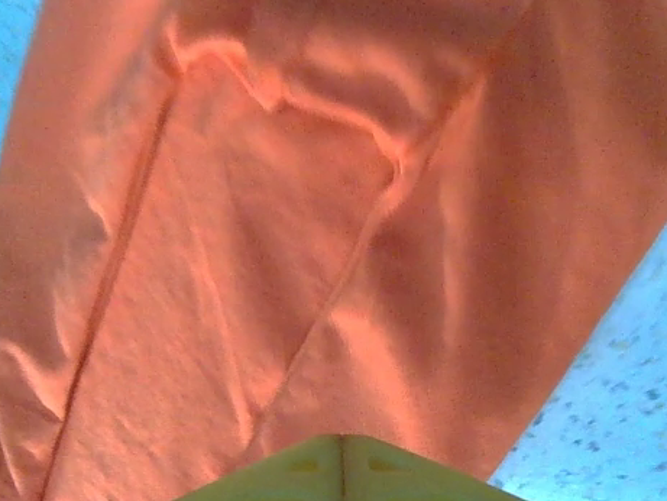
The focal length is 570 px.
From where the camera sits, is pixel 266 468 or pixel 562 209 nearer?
pixel 266 468

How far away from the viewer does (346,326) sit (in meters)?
0.21

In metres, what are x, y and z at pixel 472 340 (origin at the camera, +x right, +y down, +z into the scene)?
(0.045, 0.030, 0.184)

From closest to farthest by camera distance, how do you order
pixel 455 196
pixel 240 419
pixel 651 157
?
1. pixel 651 157
2. pixel 455 196
3. pixel 240 419

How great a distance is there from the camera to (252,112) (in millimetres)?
222

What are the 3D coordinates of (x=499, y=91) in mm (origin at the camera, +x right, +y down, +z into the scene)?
(51, -48, 172)

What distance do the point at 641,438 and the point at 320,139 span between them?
0.474 ft

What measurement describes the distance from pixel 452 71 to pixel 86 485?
264 mm

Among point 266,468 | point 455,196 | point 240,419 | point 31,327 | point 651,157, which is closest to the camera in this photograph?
point 266,468

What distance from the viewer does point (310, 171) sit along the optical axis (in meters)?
0.21

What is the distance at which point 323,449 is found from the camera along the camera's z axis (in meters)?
0.08

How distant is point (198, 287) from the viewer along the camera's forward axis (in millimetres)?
242

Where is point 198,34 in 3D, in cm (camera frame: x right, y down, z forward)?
(-5.1, -8.2, 21.5)

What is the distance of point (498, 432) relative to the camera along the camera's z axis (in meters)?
0.19

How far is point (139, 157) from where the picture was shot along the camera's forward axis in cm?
24.5

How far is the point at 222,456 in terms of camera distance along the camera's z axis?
9.67 inches

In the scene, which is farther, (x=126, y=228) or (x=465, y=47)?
(x=126, y=228)

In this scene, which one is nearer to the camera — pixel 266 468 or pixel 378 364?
pixel 266 468

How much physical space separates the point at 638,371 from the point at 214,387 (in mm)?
163

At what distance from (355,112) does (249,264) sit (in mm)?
79

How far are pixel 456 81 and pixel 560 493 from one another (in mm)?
136

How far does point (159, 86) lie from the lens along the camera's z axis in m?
0.24

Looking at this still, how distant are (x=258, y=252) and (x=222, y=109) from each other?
0.06 metres
